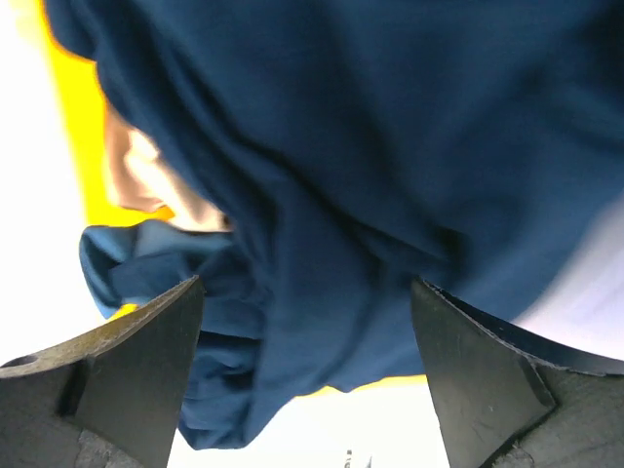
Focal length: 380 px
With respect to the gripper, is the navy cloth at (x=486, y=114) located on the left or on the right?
Should be right.
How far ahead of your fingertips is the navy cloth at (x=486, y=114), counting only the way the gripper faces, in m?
Roughly 0.006m ahead of the tips.
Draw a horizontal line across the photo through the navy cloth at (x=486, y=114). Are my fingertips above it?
No.
